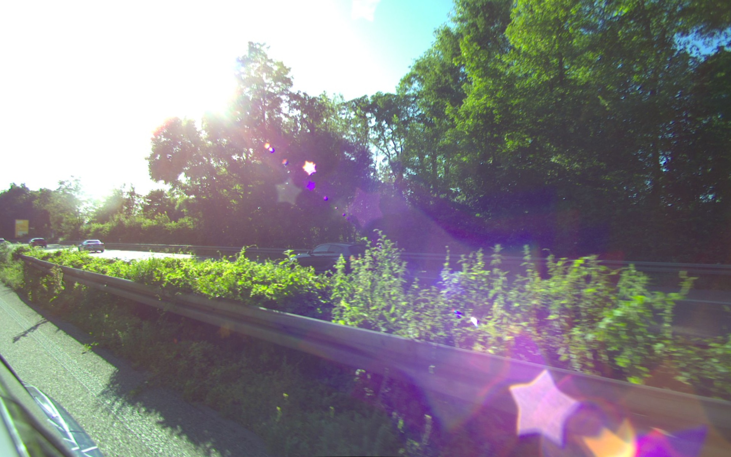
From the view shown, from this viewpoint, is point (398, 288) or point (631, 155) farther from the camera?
point (631, 155)

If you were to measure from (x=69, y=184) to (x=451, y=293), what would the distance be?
282ft

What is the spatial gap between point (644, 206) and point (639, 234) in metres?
1.12

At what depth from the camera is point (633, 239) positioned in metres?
14.6

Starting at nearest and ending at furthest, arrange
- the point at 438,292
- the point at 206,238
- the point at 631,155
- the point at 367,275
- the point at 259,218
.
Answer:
1. the point at 438,292
2. the point at 367,275
3. the point at 631,155
4. the point at 259,218
5. the point at 206,238

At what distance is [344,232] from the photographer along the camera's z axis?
27812 mm

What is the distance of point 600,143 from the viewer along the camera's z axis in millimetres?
15869

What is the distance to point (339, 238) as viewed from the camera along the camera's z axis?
83.4ft

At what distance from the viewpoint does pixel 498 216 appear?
17843 millimetres

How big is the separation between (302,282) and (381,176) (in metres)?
12.2

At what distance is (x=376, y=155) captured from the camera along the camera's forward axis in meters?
24.8

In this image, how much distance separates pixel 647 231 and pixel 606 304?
7002 mm

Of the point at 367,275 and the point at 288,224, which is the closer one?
the point at 367,275

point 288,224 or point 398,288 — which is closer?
point 398,288

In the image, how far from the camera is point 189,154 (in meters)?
31.0

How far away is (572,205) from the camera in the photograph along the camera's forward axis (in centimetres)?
1575

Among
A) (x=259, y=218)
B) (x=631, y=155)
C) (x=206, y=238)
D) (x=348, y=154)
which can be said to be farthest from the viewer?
(x=206, y=238)

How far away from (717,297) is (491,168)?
34.5ft

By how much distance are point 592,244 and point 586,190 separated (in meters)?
2.20

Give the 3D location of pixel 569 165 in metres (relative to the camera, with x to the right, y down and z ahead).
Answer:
(9.26, -2.63, 16.75)

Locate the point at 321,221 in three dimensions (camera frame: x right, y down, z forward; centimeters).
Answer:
(-256, -36, 2553)

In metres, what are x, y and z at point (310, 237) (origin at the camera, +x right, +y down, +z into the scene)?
(-3.48, 0.70, 26.55)

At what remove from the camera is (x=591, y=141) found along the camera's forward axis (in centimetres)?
1478
